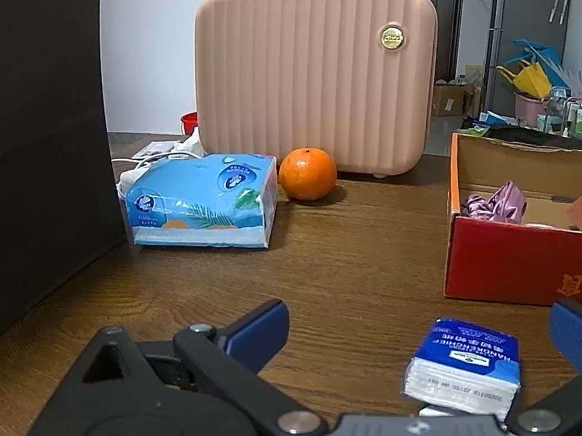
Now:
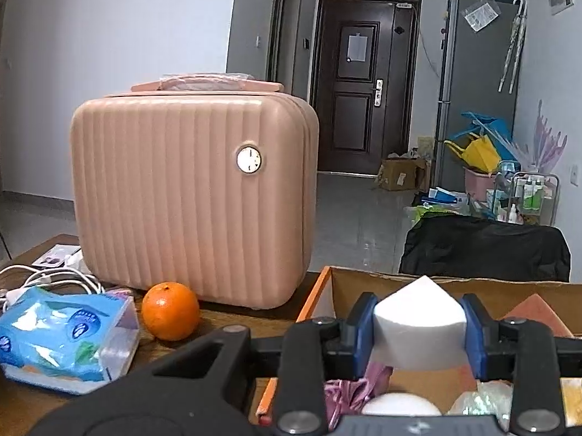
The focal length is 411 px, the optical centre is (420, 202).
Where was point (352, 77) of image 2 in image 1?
hidden
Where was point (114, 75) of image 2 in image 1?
[162, 7]
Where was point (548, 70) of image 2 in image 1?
out of view
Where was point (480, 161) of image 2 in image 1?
[531, 87]
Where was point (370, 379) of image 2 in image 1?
[517, 209]
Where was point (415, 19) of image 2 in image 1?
out of view
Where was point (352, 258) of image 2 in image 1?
hidden
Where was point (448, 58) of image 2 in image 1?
out of view
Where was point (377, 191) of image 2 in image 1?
hidden
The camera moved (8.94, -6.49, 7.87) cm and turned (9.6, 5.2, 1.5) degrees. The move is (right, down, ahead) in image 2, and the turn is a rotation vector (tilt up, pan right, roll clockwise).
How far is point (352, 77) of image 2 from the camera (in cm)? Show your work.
Same point in image 1: hidden, so can't triangulate
Estimated depth ≈ 448.8 cm
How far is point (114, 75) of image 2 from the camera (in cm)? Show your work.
Same point in image 1: (162, 7)
Lens distortion: too large to triangulate
Estimated depth ≈ 223.9 cm
